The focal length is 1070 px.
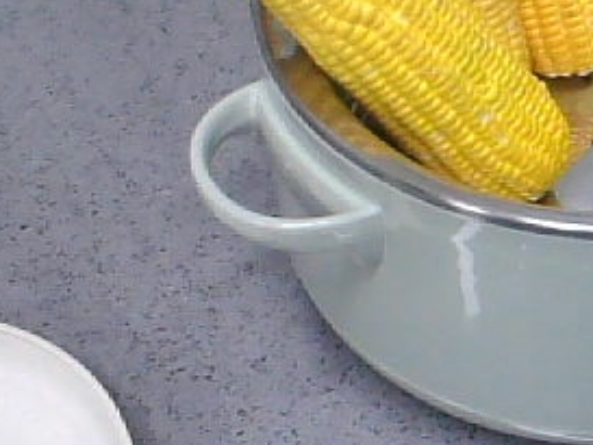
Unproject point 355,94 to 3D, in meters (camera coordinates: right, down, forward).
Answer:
(0.019, -0.042, 0.356)

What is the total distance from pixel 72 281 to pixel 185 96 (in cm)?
12.1

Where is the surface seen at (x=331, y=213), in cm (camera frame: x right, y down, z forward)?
(1.1, -0.3, 33.6)

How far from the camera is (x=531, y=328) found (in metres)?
0.321

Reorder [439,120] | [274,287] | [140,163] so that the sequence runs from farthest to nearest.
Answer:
1. [140,163]
2. [274,287]
3. [439,120]

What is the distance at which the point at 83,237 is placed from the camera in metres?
0.498

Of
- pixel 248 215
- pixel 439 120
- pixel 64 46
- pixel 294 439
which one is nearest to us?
pixel 248 215

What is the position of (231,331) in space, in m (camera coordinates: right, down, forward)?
(-0.027, 0.045, 0.453)

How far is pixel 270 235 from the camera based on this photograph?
321 millimetres

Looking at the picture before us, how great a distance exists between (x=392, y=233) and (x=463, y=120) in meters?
0.059

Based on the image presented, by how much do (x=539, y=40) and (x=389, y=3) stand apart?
10.8cm

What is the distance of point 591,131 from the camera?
1.418ft

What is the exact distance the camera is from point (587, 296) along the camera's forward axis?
0.304m

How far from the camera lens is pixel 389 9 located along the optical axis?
1.090ft

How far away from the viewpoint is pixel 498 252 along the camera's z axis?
0.995ft

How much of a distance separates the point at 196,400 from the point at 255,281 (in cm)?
6.2

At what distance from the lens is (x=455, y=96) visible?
0.350m

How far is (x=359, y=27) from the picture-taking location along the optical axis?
33.2 cm

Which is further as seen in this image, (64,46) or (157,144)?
(64,46)

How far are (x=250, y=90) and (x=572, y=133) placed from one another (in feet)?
0.470

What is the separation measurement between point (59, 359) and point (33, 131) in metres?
0.165

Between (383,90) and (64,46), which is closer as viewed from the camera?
(383,90)

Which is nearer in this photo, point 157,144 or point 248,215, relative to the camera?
point 248,215
